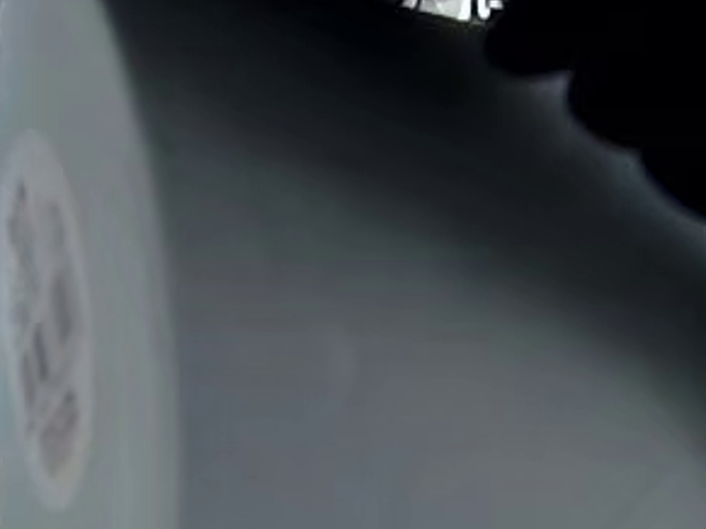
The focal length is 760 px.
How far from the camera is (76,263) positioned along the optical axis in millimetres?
65

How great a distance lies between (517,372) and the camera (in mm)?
66

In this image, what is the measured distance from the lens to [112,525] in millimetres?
59

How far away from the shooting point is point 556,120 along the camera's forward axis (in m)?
0.074

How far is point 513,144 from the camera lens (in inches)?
2.81

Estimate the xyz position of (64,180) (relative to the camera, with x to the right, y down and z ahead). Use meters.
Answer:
(-0.024, -0.007, 0.067)

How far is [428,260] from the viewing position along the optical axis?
0.064m

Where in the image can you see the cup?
[360, 387]

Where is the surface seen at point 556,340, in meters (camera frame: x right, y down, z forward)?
(0.018, 0.007, 0.068)

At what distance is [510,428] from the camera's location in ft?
0.213

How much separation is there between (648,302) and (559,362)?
12mm

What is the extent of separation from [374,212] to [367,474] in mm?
21

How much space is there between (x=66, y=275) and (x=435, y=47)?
0.127 ft

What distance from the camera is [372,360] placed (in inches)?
2.37
